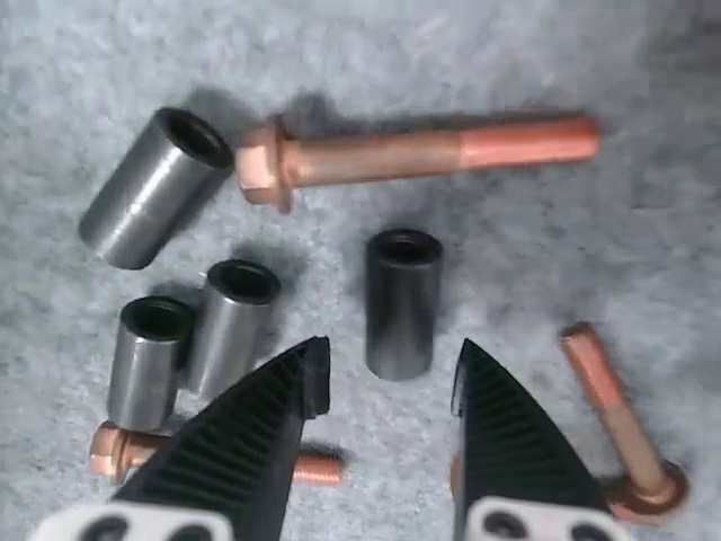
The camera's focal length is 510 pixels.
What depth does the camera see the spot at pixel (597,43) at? 101 millimeters
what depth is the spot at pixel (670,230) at 121 millimeters
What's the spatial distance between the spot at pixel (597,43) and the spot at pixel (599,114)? 14 millimeters
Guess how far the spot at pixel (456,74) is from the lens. 104 millimeters
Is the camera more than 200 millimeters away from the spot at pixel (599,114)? no
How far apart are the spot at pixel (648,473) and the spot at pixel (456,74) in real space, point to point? 128 millimeters
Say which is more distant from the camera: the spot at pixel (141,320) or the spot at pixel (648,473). the spot at pixel (648,473)
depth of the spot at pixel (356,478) 170 millimeters
